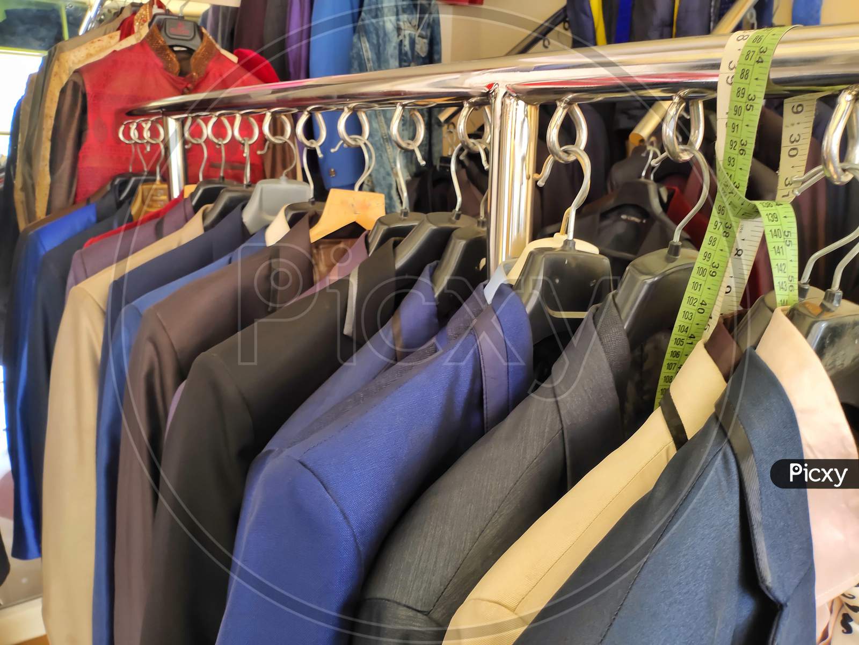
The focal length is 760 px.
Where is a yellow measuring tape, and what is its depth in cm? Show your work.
Position in the image: (735, 210)
Edge pixels: (658, 404), (771, 30)
Size in pixels = sqrt((771 - 658)^2 + (404 - 30)^2) = 391 px
Real size ≈ 26.4 cm
Distance = focal length * real size / size in pixels = 760 * 26.4 / 391 = 51.3 cm
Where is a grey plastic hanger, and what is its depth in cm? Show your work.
Position in the image: (563, 266)
Edge pixels: (557, 333), (574, 97)
Size in pixels = sqrt((574 - 557)^2 + (333 - 97)^2) = 237 px
Real size ≈ 18.7 cm
Distance = focal length * real size / size in pixels = 760 * 18.7 / 237 = 60.0 cm
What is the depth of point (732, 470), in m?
0.441
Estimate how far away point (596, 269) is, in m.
0.611
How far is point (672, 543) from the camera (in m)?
0.431
